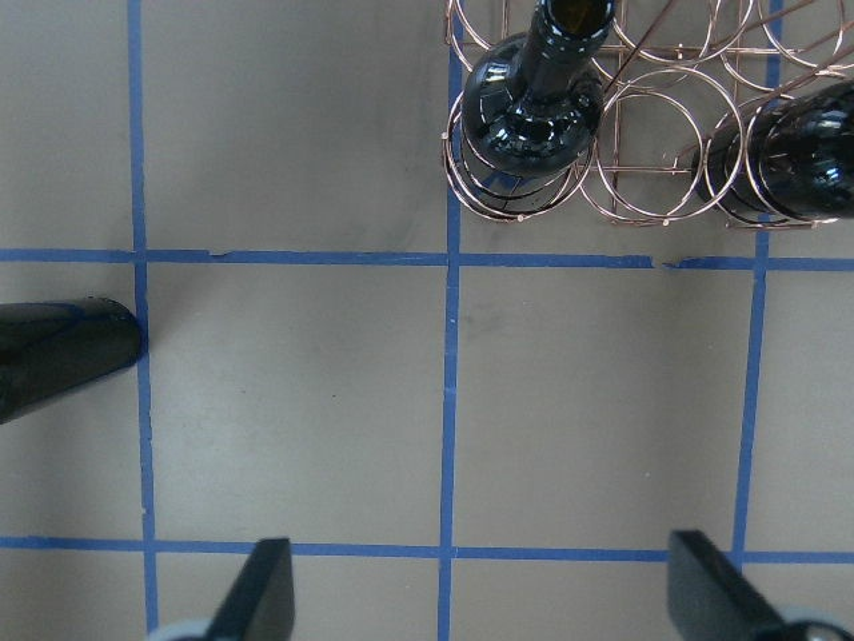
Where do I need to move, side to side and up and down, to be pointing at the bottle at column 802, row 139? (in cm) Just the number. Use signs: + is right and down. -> [17.6, -13.6]
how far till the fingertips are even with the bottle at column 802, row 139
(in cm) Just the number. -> 16.3
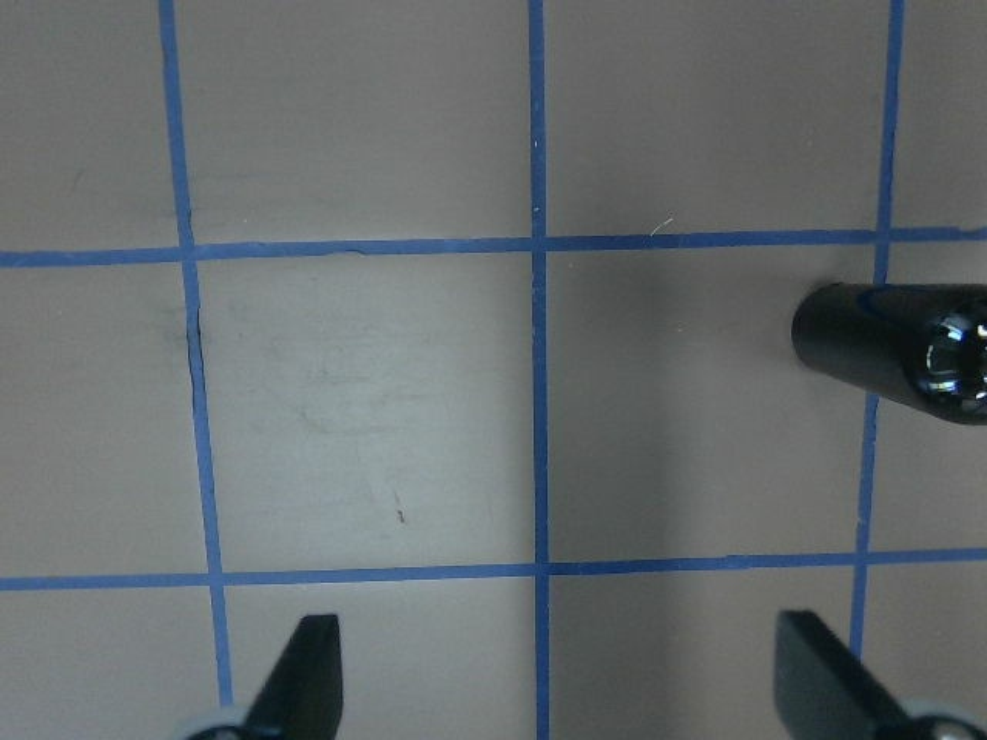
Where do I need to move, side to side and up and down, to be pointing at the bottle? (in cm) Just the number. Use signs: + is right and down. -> [19.6, -5.1]
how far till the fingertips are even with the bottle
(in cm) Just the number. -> 20.5
